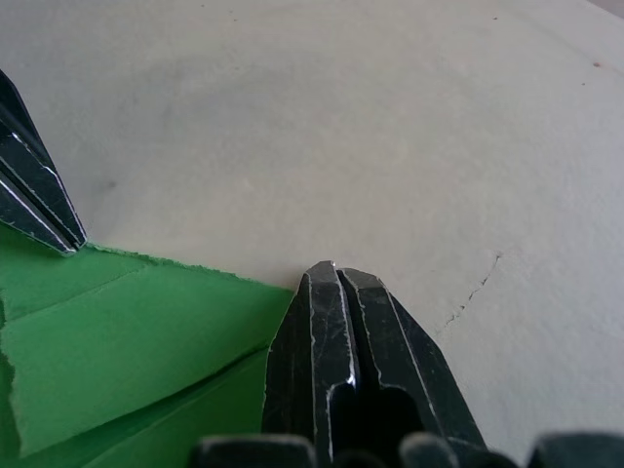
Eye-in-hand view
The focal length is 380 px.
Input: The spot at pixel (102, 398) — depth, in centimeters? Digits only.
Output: 8.0
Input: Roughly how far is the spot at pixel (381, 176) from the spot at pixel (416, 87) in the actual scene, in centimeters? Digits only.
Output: 5.4
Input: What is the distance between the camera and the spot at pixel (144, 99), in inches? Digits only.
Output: 5.6
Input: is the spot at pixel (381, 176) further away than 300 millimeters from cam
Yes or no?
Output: No.
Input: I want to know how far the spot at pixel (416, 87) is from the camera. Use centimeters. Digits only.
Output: 15.6
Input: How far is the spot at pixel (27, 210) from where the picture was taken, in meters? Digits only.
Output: 0.094
